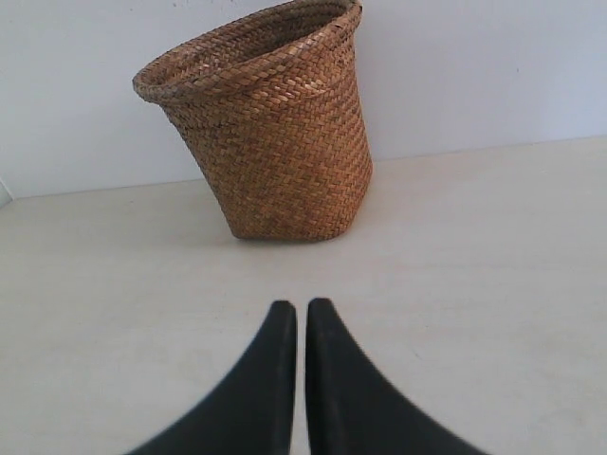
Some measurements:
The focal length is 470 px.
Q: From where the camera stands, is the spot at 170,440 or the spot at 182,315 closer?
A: The spot at 170,440.
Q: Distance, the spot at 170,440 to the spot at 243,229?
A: 53.0 cm.
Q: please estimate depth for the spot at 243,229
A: 58.8 cm.
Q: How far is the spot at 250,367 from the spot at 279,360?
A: 0.5 cm.
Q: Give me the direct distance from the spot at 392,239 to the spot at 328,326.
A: 43.5 cm.
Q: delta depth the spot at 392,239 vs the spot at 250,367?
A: 44.1 cm.
